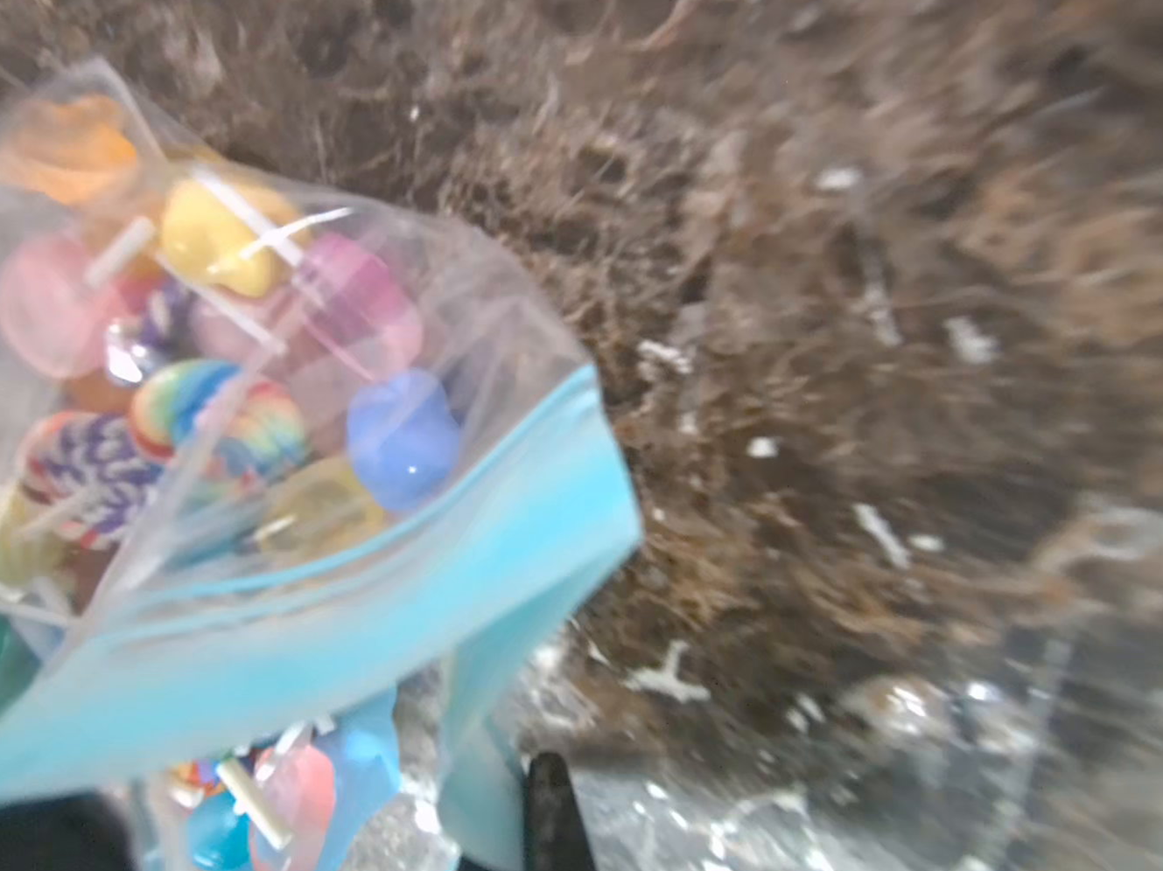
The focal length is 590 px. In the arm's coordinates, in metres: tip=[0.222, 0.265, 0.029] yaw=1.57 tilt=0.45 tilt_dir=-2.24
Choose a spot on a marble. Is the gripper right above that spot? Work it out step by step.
Marble: at (928, 204)
Where the gripper would land: (563, 719)
Gap right in the picture ≈ 0.050 m
Gap up in the picture ≈ 0.083 m
Picture right, in the arm's axes = (cos(yaw), sin(yaw)) = (cos(1.57), sin(1.57)) = (0.001, 1.000)
Picture up, in the arm's axes = (-sin(yaw), cos(yaw)) = (-1.000, 0.001)
Move = gap right × picture right + gap up × picture up = 0.050 × (0.001, 1.000) + 0.083 × (-1.000, 0.001) = (-0.083, 0.050) m
Goal = tip + move = (0.222, 0.265) + (-0.083, 0.050) = (0.139, 0.315) m
Distance to move = √((-0.083)² + 0.050²) = 0.097 m
Lined up (within 0.02 m)? 0.097 ≥ 0.02, so no
